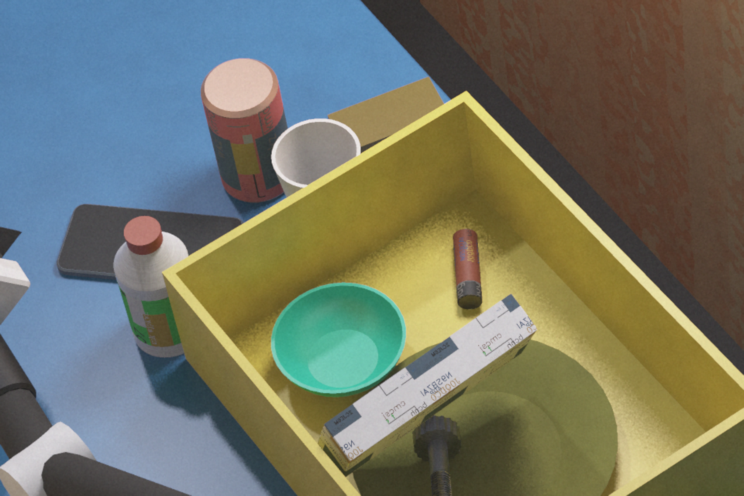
Determine whether the bottle at pixel 149,285 is located at a distance greater than 160 centimetres from the camera.
Yes.
what depth is the box at pixel 426,386 at
Say it as you would aloud.
Two hundred thirty centimetres.
Along the viewing direction, how far away is the battery at pixel 467,269? Say it as you would aloud.
Two hundred fifty centimetres.
